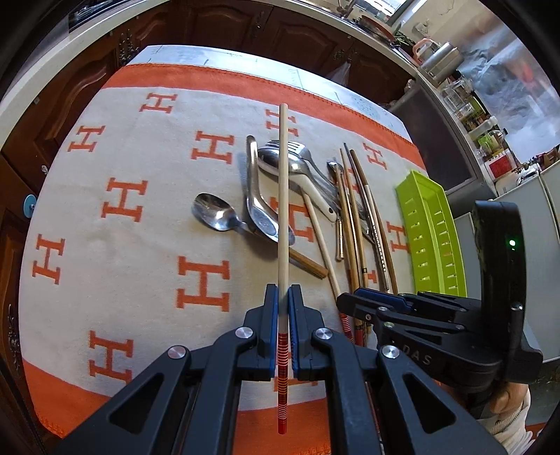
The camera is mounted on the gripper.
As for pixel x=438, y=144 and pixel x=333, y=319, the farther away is pixel x=438, y=144.
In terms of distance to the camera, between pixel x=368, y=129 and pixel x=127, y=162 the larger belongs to pixel x=368, y=129.
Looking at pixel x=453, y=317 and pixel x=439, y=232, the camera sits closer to pixel x=453, y=317.
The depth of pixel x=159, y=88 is 21.8 cm.
